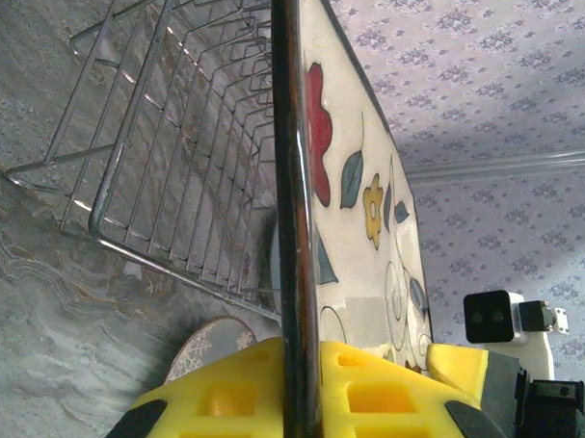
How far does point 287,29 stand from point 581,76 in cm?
80.1

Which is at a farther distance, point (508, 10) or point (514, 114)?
point (514, 114)

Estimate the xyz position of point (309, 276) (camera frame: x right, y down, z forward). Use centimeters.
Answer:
(0.3, 1.0, 6.7)

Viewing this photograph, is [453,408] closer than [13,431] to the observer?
Yes

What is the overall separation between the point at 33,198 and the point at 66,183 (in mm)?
28

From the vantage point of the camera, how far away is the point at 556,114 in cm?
74.4

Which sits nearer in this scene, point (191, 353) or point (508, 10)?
point (191, 353)

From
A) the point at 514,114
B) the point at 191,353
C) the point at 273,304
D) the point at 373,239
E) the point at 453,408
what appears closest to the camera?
the point at 453,408

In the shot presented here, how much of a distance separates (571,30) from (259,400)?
0.75 meters

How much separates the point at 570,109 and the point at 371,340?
2.691 feet

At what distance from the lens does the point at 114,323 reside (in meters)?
0.30

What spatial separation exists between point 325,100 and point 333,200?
0.103ft

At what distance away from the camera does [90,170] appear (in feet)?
0.94

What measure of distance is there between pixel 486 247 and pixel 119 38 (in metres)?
0.82

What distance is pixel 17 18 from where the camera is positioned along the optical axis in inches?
9.64

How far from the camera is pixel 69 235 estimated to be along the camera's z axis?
0.855 feet

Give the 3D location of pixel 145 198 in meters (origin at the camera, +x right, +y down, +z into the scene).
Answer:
(-0.132, -0.018, 0.340)

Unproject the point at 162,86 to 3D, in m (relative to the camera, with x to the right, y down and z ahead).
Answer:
(-0.128, -0.131, 0.373)

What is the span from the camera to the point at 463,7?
1.822 feet

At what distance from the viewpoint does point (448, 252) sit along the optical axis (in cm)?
87.5

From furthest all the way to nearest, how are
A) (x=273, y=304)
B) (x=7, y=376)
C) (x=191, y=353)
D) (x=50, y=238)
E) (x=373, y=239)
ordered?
(x=273, y=304) > (x=191, y=353) > (x=50, y=238) > (x=7, y=376) > (x=373, y=239)

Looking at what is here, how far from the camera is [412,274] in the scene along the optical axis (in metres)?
0.23

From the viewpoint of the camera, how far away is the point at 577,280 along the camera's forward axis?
763mm
